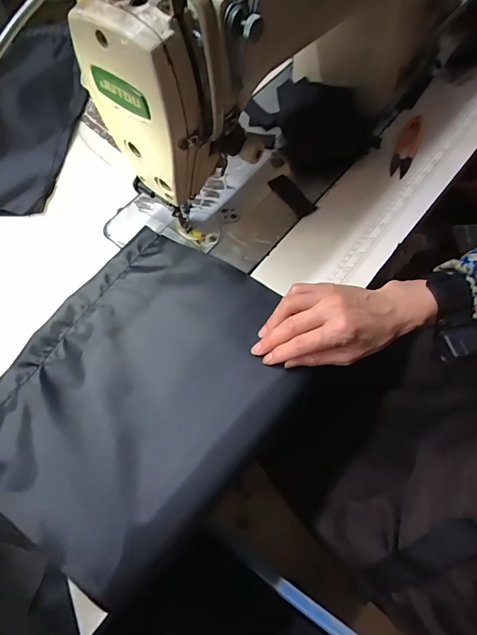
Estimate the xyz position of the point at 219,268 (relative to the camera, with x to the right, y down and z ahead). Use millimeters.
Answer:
(-22, -56, 436)

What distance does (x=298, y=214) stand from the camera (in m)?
0.463

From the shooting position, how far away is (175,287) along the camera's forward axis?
0.419 meters

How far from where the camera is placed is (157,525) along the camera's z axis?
0.344m

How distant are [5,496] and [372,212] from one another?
0.473 meters

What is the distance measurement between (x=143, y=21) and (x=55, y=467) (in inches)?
13.86

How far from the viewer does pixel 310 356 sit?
36.9 cm

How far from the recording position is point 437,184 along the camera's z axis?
0.467 meters

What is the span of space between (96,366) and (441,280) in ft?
1.168

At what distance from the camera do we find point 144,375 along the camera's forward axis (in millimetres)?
388

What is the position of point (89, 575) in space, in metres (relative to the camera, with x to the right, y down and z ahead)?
(-0.123, 0.214, 0.320)

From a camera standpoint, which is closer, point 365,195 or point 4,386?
point 4,386

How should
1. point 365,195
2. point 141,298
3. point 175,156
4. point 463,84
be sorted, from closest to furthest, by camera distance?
1. point 175,156
2. point 141,298
3. point 365,195
4. point 463,84

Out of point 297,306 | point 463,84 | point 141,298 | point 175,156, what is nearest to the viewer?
point 175,156

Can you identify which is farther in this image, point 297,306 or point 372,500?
point 372,500

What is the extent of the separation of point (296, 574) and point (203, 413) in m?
0.728

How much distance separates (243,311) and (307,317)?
75mm

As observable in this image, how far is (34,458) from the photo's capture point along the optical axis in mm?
354

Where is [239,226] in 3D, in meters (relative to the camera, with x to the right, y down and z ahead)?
(0.002, -0.108, 0.460)

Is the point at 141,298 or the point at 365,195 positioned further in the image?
the point at 365,195

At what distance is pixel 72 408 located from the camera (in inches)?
14.67

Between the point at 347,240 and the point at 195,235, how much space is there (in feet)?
0.577

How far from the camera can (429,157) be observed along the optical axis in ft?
1.599
